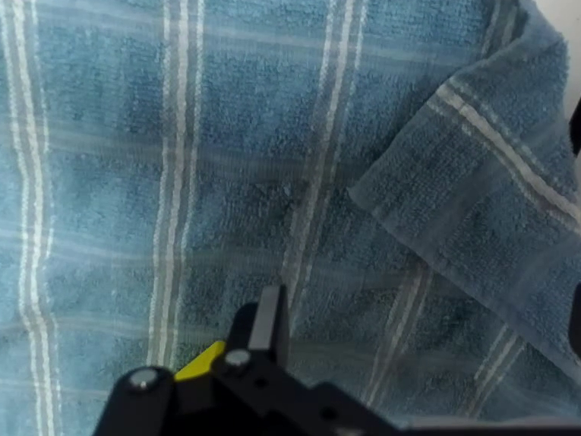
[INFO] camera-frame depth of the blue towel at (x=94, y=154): 228 mm
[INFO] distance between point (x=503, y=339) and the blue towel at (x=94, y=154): 215 mm
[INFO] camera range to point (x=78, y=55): 209 mm
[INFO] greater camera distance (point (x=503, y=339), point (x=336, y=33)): point (x=503, y=339)
